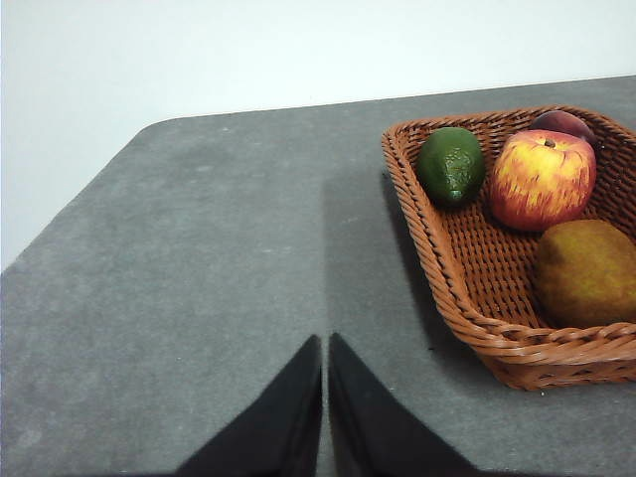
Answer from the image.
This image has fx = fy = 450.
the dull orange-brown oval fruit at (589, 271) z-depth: 0.240 m
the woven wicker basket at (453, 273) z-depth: 0.232 m
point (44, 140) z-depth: 0.720 m
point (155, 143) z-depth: 0.629 m
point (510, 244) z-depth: 0.333 m
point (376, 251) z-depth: 0.360 m
